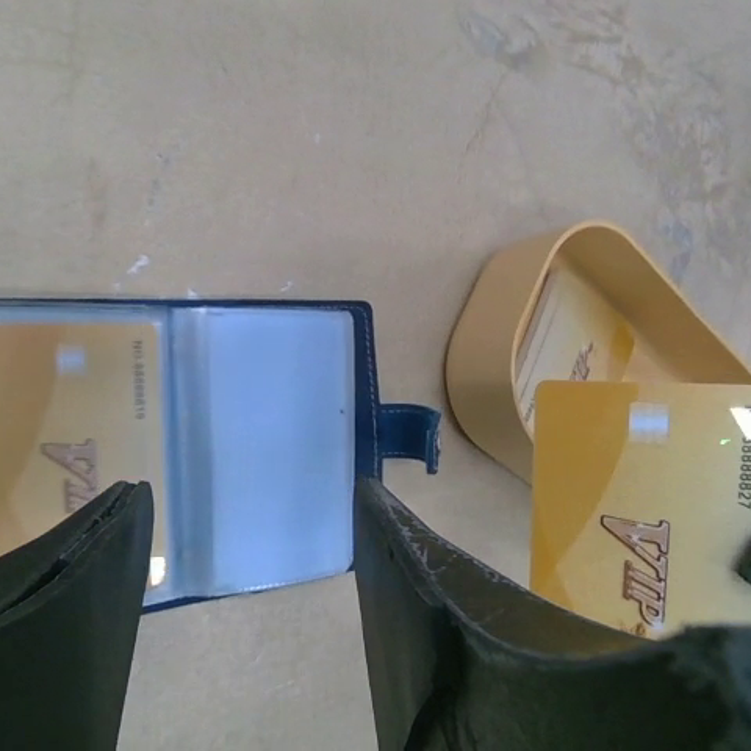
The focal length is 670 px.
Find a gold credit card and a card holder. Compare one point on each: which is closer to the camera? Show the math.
Gold credit card: at (654, 452), depth: about 16.1 cm
Card holder: at (249, 399), depth: about 22.9 cm
Comparison: 16.1 < 22.9
Closer to the camera: gold credit card
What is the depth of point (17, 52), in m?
0.204
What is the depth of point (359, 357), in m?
0.253
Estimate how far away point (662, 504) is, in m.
0.162
